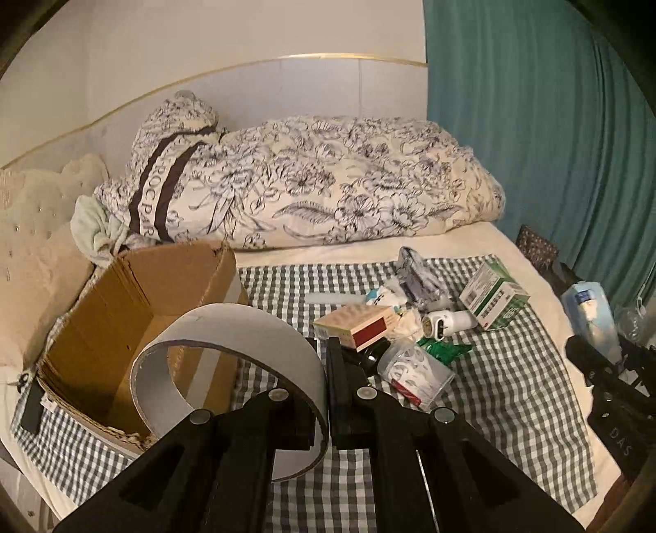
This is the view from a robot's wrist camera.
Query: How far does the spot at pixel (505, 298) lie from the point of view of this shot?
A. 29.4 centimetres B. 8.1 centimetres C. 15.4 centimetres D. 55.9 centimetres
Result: A
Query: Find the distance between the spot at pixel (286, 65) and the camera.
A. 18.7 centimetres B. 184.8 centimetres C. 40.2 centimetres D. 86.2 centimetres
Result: D
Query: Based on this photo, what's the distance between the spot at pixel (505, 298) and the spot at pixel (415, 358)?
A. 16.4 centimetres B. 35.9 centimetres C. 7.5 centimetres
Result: A
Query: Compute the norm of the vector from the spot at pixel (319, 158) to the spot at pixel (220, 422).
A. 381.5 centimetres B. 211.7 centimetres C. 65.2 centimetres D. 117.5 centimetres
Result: C
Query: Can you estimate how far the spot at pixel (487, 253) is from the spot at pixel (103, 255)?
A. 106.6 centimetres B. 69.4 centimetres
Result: A
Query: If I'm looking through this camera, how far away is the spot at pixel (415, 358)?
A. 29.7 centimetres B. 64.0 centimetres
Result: A
